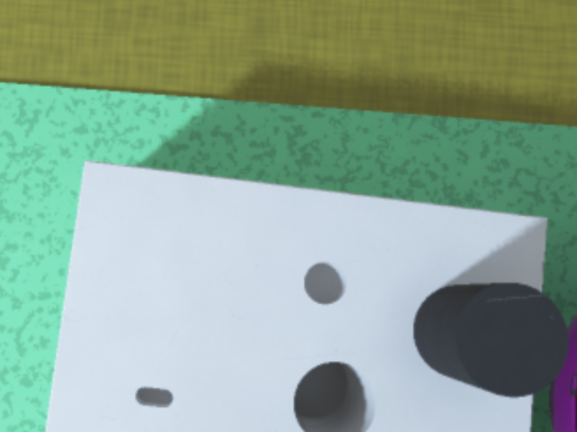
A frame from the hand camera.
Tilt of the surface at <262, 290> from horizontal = 0 deg
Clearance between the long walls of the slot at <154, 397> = 0.5 centimeters
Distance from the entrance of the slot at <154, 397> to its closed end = 0.7 centimeters
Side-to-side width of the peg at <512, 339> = 2.7 centimeters
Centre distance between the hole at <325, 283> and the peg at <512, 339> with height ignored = 4.2 centimeters
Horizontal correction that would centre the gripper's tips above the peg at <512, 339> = 6.0 centimeters
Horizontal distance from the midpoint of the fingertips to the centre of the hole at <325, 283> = 3.8 centimeters
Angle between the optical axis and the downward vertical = 8 deg
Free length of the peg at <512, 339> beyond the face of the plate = 3.8 centimeters
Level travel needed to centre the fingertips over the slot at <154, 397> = 3.2 centimeters
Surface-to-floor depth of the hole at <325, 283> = 1.0 centimeters
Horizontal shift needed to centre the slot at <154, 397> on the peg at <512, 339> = 9.1 centimeters
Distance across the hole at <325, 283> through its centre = 1.3 centimeters
